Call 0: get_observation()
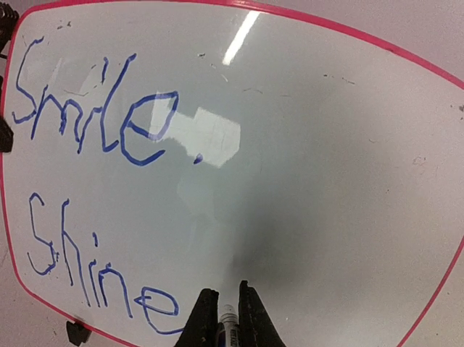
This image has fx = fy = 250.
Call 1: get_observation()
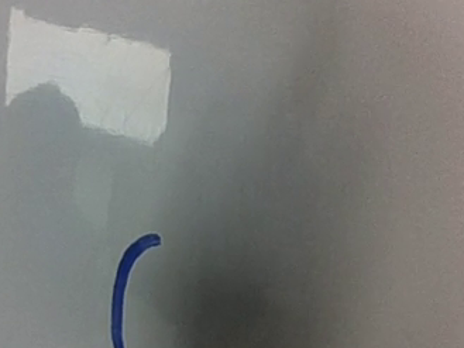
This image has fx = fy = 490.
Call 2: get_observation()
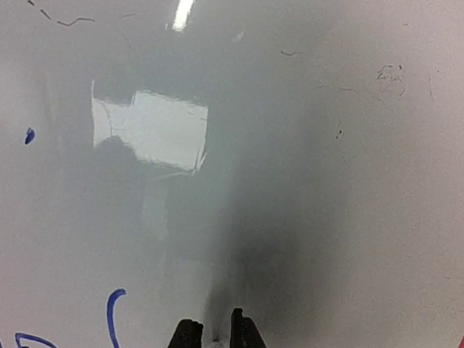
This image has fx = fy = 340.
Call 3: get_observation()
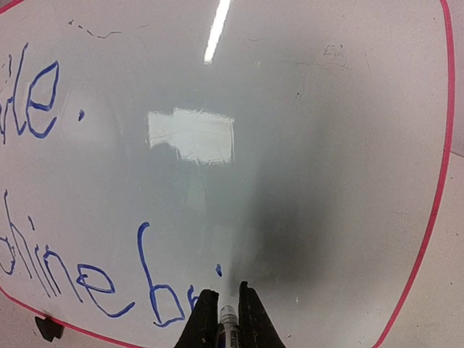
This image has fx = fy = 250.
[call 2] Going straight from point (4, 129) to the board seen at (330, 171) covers 14 centimetres.
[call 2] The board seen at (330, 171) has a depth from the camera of 13 centimetres.
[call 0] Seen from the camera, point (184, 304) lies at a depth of 18 centimetres.
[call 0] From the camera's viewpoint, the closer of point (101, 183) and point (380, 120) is point (380, 120).
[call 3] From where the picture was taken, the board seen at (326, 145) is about 12 centimetres away.
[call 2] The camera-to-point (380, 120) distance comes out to 12 centimetres.
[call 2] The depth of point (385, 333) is 15 centimetres.
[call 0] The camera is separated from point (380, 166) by 14 centimetres.
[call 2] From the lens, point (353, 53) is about 12 centimetres away.
